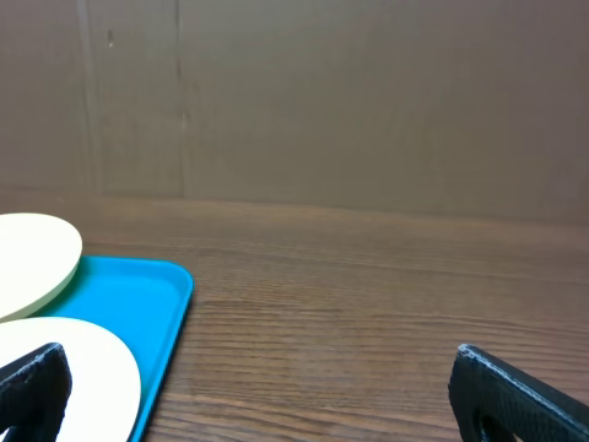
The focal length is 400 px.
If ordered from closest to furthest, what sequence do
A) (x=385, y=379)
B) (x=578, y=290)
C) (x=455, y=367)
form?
(x=455, y=367), (x=385, y=379), (x=578, y=290)

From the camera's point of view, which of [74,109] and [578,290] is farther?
[74,109]

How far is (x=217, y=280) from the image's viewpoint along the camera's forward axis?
43.1cm

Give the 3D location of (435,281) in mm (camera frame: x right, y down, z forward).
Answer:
(156, 68, 461)

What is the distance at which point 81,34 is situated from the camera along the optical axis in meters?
0.532

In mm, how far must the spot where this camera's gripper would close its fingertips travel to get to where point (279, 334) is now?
277

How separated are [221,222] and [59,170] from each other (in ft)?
0.985

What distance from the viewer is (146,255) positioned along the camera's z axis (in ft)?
1.523

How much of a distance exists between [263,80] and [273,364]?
1.273ft

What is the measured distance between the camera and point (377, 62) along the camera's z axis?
21.29 inches

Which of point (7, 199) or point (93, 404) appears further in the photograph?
point (7, 199)

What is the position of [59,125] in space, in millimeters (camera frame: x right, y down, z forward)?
(-366, -148, 585)

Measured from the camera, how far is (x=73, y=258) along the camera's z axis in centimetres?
38.5

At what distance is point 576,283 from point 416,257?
17.1cm

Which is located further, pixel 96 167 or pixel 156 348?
pixel 96 167

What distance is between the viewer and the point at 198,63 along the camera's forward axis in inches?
21.47

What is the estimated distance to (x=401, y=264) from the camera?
1.605 ft

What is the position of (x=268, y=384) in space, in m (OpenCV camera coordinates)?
(-0.021, 0.128, 0.310)

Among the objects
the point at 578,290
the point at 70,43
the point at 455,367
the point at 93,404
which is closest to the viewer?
the point at 455,367

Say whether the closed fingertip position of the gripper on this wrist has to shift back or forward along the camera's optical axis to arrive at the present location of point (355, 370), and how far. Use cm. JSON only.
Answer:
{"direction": "forward", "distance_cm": 23.7}

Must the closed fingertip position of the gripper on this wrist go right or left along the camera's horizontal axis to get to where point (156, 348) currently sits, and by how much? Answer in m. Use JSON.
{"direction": "left", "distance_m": 0.109}

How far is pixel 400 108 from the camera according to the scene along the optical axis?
1.857 ft

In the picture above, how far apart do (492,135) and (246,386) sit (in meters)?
0.482

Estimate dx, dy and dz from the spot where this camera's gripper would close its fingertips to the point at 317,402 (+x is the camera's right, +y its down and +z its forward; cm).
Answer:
(2.5, 10.1, 20.6)

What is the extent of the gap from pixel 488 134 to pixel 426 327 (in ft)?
1.065

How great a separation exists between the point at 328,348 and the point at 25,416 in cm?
29.9

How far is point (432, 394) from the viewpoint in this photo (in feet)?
1.041
